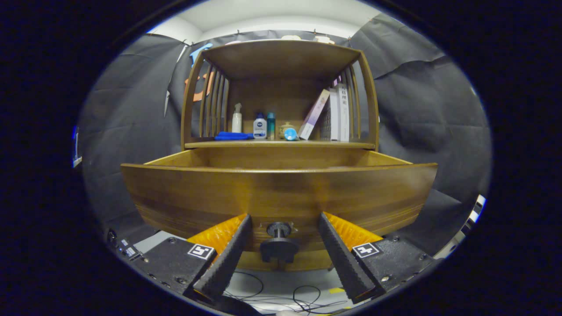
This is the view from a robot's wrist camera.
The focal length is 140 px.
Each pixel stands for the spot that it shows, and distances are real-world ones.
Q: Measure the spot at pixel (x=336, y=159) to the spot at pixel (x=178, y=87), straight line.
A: ~1417mm.
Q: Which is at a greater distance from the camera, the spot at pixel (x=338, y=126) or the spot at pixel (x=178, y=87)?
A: The spot at pixel (x=178, y=87).
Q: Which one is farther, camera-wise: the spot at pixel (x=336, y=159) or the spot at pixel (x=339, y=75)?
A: The spot at pixel (x=339, y=75).
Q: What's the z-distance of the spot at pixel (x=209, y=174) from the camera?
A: ~129mm.
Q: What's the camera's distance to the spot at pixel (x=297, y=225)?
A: ~148mm.
